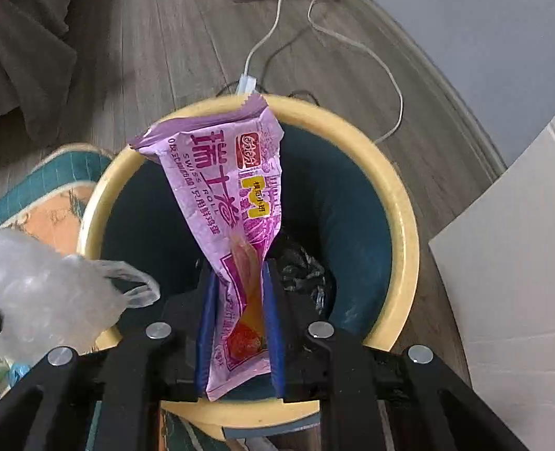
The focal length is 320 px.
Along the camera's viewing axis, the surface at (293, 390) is 6.8 cm out.
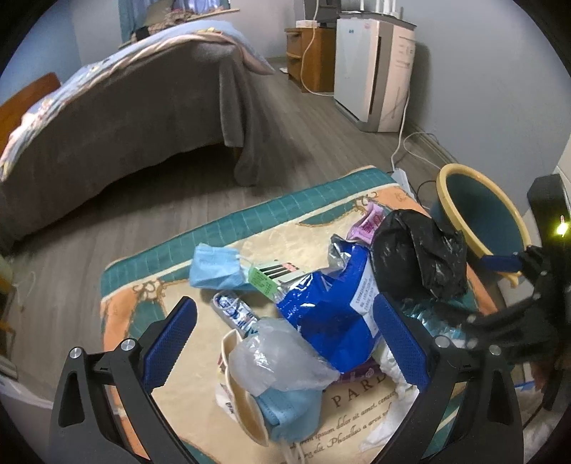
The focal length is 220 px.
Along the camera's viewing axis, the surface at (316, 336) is 13.5 cm out.
